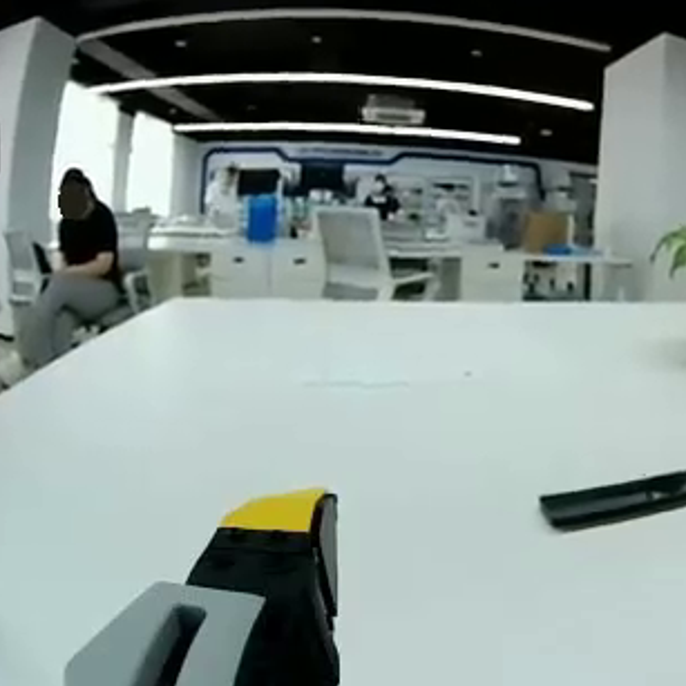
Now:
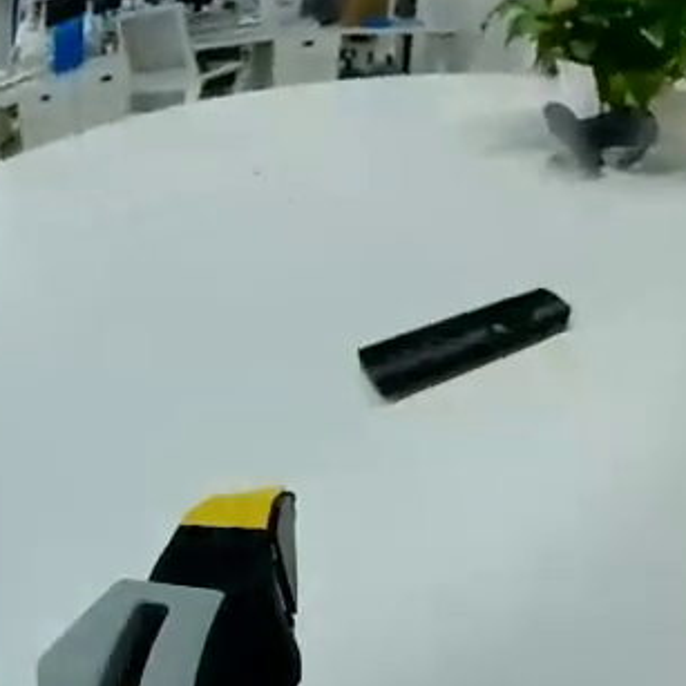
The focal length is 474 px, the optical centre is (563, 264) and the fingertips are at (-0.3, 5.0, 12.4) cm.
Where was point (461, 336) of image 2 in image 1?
[624, 496]
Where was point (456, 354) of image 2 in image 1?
[618, 508]
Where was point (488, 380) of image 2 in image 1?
[641, 531]
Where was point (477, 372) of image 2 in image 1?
[633, 522]
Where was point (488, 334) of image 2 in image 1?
[646, 496]
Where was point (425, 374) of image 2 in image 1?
[593, 518]
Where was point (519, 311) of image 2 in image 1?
[673, 483]
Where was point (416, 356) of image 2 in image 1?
[584, 507]
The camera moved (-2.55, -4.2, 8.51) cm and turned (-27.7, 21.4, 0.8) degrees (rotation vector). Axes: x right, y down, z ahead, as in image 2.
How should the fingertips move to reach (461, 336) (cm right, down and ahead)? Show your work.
Same point in image 1: (624, 496)
Lens distortion: too large to triangulate
Depth by eye ≈ 29.6 cm
Right of the camera ≈ -6.5 cm
Down from the camera ≈ 4.6 cm
From the fingertips = (right, down, depth) - fingertips = (-6.5, 4.6, 29.6) - (-0.3, 5.0, 12.4) = (-6.2, -0.4, 17.2) cm
Between the fingers? no
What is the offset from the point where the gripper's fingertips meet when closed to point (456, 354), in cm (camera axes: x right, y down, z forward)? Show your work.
Same point in image 1: (618, 508)
Lens distortion: too large to triangulate
Depth by eye ≈ 28.3 cm
Right of the camera ≈ -6.6 cm
Down from the camera ≈ 5.5 cm
From the fingertips = (right, down, depth) - fingertips = (-6.6, 5.5, 28.3) - (-0.3, 5.0, 12.4) = (-6.3, 0.5, 15.9) cm
Between the fingers? no
